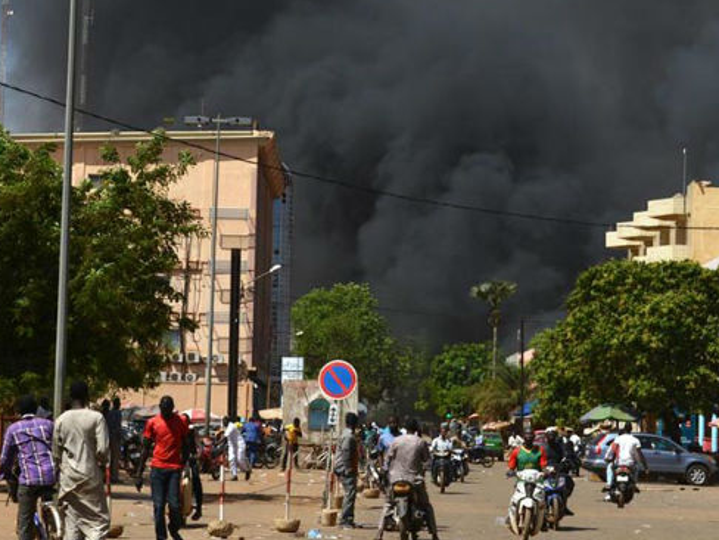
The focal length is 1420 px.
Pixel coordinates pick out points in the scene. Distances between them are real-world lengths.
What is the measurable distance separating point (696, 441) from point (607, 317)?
37.9 feet

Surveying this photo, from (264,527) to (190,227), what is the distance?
11247 millimetres

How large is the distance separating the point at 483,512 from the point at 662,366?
29321mm

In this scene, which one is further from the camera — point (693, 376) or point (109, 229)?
point (693, 376)

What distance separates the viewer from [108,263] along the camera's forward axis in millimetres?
28532

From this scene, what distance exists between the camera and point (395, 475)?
19.4 metres

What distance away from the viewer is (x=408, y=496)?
63.7 feet

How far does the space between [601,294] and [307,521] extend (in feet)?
125

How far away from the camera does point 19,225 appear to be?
1121 inches

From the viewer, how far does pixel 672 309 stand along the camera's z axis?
5595 centimetres

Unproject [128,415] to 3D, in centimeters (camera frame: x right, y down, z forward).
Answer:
(-1038, 653, 6378)

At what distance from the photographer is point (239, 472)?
44.6 meters

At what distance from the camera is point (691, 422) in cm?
7514

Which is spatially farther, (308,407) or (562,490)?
(308,407)

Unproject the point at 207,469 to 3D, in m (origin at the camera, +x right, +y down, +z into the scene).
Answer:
(-4.41, 5.78, 40.99)

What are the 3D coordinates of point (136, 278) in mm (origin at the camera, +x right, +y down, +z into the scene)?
(-4749, 172, 30140)

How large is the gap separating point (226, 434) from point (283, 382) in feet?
41.7

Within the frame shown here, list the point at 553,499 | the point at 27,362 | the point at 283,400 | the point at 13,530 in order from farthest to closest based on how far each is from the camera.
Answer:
the point at 283,400
the point at 27,362
the point at 553,499
the point at 13,530

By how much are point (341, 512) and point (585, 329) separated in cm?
3620

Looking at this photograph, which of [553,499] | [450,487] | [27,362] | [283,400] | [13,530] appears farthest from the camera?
[283,400]

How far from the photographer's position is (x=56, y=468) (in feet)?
47.5

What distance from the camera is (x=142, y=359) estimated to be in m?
31.1

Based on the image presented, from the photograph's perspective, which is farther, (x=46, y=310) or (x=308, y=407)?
(x=308, y=407)
